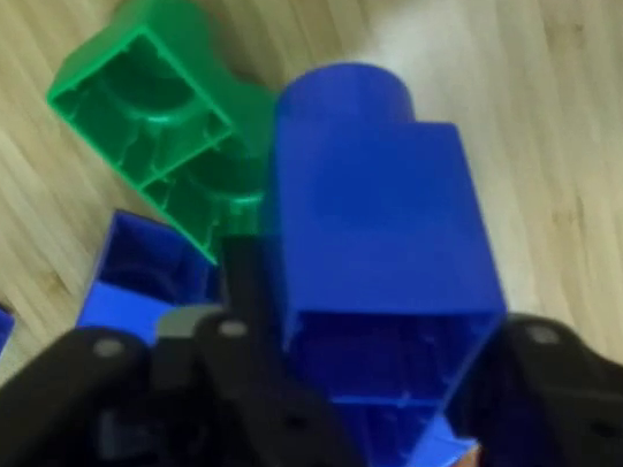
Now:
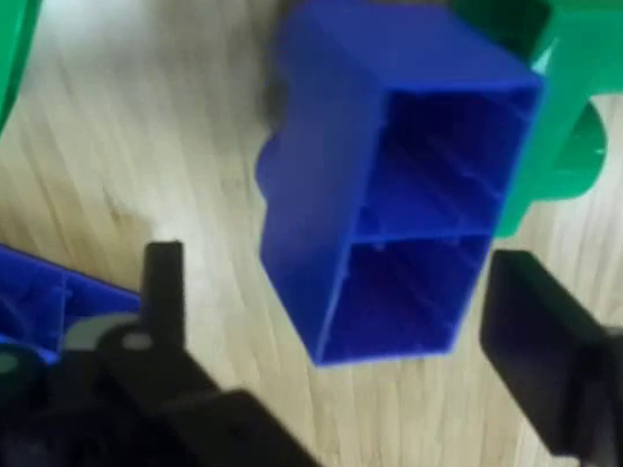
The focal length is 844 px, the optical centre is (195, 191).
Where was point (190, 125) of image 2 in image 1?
[521, 165]
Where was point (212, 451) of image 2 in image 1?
on the gripper
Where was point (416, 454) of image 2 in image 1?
out of view
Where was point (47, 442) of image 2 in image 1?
on the gripper
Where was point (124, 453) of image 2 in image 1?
on the gripper
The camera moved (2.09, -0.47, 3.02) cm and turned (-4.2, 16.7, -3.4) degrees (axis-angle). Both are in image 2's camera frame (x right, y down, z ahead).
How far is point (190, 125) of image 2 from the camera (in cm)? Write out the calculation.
Match in image 1: (521, 165)
Lens distortion: small
With the camera's turn undone = (521, 165) rotated by (4.2, -16.7, 3.4) degrees = (264, 117)
Shift in x = 264 - 190 = 74 px
Pixels from centre = 264 - 195 = 69 px
Depth = (focal length × move right - pixels from centre × move ahead) / shift = (844 × 2.09 - 69 × 3.02) / 74 = (1763.96 - 208.38) / 74 = 1555.58 / 74 = 21.0 cm
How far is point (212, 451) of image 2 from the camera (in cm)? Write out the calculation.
Match in image 1: it moves with the camera, so can't triangulate
Estimated depth ≈ 9.1 cm
